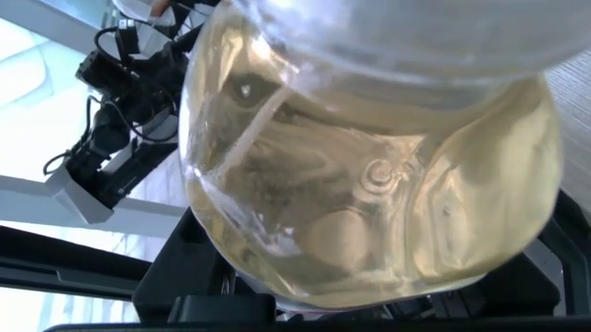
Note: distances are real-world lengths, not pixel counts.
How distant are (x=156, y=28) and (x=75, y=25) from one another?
1.348 ft

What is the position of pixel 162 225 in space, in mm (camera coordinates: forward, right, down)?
(1304, -569, 263)

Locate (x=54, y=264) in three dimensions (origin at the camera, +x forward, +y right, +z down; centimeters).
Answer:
(24.2, -19.4, 8.0)

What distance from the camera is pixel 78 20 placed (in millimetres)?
1536

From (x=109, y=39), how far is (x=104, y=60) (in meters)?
0.031

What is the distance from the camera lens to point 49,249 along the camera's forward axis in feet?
0.791

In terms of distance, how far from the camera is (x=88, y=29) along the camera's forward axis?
61.72 inches

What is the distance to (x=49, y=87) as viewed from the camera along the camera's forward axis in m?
1.428

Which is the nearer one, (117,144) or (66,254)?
(66,254)

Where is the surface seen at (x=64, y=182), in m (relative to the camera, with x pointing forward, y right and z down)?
(0.490, -0.376, 0.029)

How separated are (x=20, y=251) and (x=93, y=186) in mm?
322

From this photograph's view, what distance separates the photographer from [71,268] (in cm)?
25.0

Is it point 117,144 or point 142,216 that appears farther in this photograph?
point 142,216

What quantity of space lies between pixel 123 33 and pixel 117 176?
24.5 centimetres

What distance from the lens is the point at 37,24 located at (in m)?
1.447

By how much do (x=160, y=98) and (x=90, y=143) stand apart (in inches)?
5.15

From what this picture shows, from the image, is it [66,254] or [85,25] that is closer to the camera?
[66,254]

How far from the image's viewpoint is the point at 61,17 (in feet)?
4.898

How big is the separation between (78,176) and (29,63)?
1.348m

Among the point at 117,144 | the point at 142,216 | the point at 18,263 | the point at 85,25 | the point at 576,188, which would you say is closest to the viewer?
the point at 18,263

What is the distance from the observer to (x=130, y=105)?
1.488ft

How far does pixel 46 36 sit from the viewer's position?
1.476m

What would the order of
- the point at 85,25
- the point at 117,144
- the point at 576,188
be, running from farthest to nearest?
the point at 85,25 > the point at 117,144 > the point at 576,188
